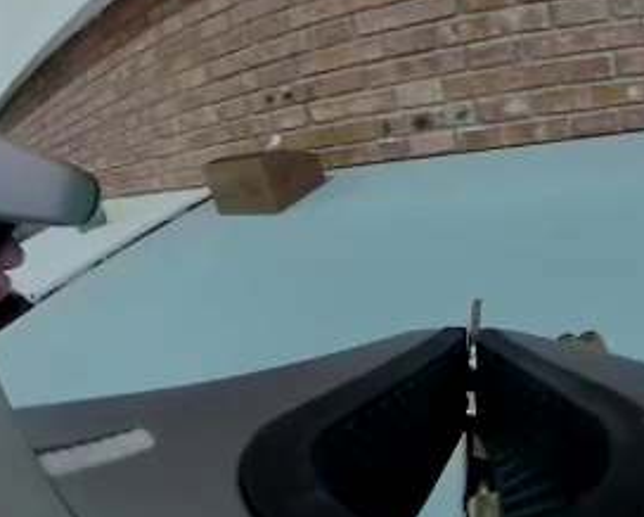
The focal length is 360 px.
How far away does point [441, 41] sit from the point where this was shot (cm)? 60.1 centimeters
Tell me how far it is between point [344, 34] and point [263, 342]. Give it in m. 0.655 meters
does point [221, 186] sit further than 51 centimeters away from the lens yes
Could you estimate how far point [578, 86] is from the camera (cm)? 49.7 centimeters
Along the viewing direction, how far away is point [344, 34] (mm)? 705 millimeters
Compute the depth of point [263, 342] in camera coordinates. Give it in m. 0.389 meters
